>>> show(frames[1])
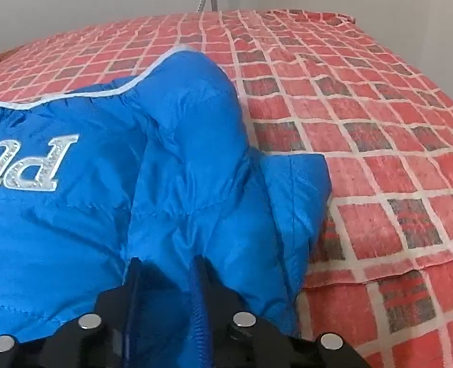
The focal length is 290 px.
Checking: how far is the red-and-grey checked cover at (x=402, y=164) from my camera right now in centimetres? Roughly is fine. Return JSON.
{"estimate_cm": 23}

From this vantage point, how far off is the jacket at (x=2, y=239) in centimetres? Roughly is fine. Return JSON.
{"estimate_cm": 11}

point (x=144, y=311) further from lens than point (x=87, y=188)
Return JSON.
{"estimate": false}

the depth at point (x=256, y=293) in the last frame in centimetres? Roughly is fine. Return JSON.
{"estimate_cm": 10}

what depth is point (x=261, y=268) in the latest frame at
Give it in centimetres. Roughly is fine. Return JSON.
{"estimate_cm": 11}

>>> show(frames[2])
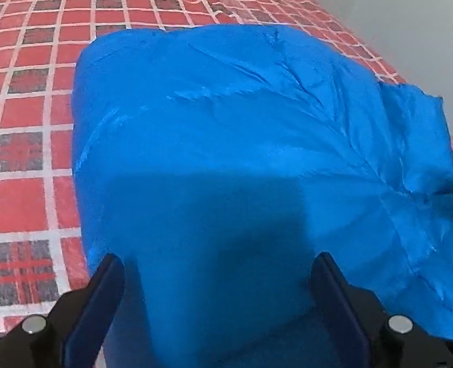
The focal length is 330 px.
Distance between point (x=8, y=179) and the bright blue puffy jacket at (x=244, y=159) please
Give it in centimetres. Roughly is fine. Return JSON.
{"estimate_cm": 18}

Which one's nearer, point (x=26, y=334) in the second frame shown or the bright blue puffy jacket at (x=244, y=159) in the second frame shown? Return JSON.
{"estimate": "point (x=26, y=334) in the second frame shown"}

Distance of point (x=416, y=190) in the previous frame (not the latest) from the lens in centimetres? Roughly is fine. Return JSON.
{"estimate_cm": 21}

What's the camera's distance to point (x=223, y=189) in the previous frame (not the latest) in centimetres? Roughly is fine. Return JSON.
{"estimate_cm": 14}

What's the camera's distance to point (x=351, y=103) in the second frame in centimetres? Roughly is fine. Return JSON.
{"estimate_cm": 19}

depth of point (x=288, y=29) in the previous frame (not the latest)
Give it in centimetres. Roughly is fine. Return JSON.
{"estimate_cm": 53}

